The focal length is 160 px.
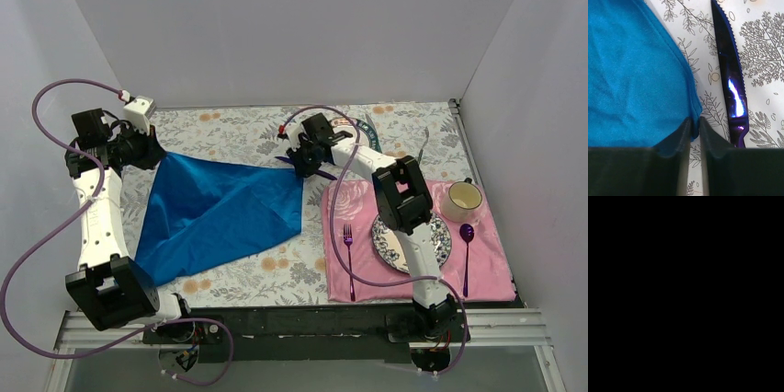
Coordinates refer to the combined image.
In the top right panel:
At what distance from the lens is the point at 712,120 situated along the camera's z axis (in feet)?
0.493

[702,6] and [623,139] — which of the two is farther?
[623,139]

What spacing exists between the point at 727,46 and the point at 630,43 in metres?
0.084

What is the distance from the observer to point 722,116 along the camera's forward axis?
0.148 meters

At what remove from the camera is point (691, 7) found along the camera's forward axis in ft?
0.442

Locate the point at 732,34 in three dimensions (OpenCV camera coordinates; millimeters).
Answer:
(39, -54, 133)

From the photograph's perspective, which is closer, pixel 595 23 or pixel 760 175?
pixel 760 175

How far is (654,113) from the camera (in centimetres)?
15.2

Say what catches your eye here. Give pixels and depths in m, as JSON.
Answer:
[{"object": "dark purple knife", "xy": [731, 77], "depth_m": 0.138}]

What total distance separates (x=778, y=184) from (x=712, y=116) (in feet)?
0.400

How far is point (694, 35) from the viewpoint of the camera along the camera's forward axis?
0.138 meters

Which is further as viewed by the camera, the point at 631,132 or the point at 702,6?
the point at 631,132

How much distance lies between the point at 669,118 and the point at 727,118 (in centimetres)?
5.4

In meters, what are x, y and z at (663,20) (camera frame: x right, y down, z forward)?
(-0.019, -0.067, 0.140)

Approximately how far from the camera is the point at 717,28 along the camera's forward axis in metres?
0.133

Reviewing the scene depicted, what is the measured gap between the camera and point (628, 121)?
0.157m

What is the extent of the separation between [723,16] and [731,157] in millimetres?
125

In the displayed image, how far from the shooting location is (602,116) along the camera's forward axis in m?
0.160
